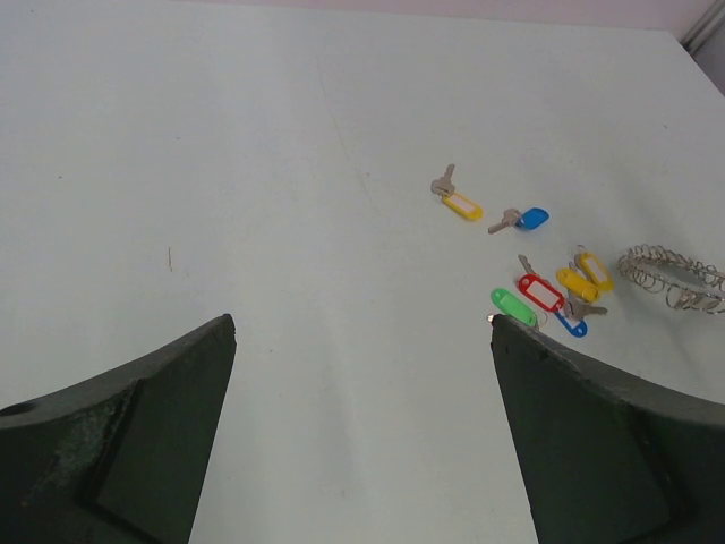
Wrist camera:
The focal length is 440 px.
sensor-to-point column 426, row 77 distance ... 22.7 in.
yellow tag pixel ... column 459, row 202
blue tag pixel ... column 527, row 217
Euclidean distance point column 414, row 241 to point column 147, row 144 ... 11.0 in.
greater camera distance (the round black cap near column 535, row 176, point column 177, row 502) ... No round black cap in this image.
